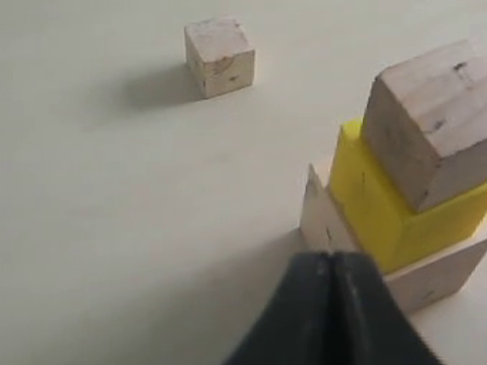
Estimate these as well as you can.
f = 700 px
Input: In the real world, how wide is the tiny wood cube?
Output: Around 49 mm across.
Input: I want to know how far the tiny wood cube is from the camera.
Output: It's 490 mm away.
